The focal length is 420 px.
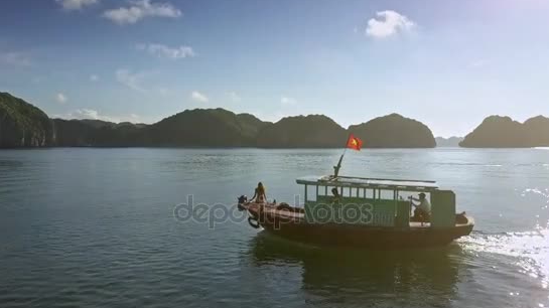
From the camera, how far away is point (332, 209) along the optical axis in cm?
2604

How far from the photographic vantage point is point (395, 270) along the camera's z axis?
22.8 meters

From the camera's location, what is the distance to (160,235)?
29885mm

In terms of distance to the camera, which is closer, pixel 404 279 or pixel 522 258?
pixel 404 279

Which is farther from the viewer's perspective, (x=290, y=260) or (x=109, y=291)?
(x=290, y=260)

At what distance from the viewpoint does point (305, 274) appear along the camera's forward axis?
864 inches

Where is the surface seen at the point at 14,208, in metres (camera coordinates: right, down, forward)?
(-25.03, 5.30, 40.35)

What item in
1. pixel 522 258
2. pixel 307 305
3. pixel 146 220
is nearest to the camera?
pixel 307 305

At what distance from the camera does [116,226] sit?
106ft

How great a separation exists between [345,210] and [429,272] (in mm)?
5904

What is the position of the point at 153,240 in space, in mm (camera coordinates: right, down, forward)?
(-8174, 5829, 28385)

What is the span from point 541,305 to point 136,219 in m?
28.9

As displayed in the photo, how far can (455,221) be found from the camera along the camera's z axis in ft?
86.8

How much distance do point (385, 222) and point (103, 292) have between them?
15.9 meters

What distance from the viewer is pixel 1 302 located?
688 inches

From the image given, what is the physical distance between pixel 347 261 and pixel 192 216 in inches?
684

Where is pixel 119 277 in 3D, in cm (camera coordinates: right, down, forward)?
(-760, 605, 2059)

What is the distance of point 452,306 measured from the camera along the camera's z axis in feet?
59.6

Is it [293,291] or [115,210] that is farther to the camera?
[115,210]

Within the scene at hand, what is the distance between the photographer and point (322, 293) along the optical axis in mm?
19366

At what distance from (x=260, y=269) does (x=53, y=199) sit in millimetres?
33239

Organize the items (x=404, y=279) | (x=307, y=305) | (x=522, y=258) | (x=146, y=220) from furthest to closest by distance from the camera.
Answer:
(x=146, y=220) → (x=522, y=258) → (x=404, y=279) → (x=307, y=305)

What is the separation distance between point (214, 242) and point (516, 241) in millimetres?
21374
